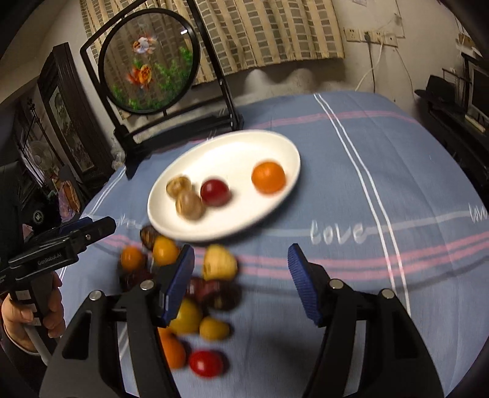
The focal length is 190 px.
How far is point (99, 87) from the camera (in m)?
0.343
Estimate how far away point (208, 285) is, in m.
0.156
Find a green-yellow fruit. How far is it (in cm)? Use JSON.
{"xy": [213, 329], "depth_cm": 13.9}
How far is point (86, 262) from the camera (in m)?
0.272
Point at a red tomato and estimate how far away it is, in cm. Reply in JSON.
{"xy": [214, 191], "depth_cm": 25.0}
